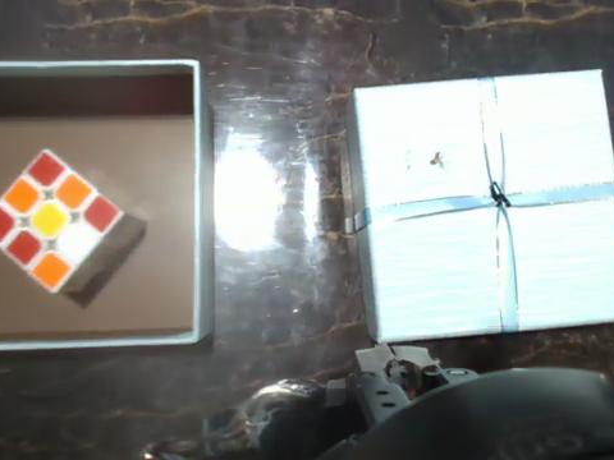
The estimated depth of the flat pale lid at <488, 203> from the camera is 34.1cm.
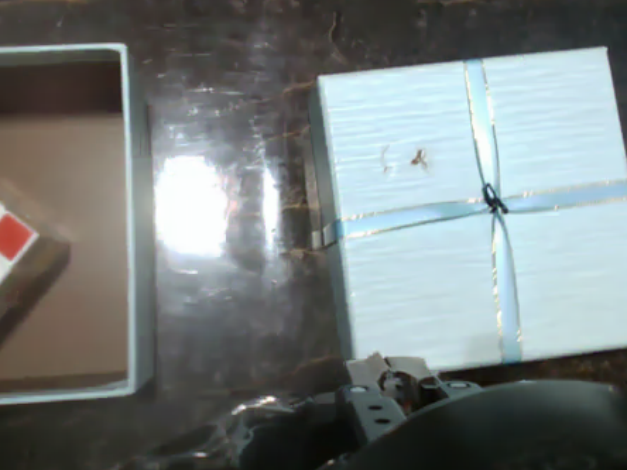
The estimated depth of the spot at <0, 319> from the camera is 31.0cm.
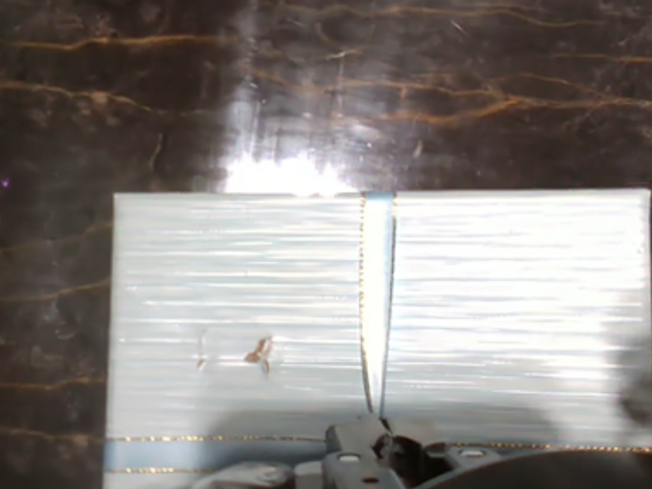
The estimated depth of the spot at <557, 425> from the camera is 29.0cm.
